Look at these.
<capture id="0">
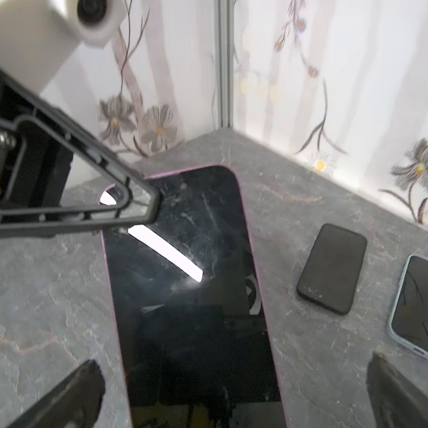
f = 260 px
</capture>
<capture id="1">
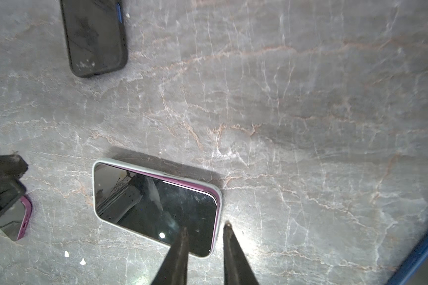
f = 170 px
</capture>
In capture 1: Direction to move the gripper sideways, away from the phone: right.
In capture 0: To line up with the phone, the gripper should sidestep right.
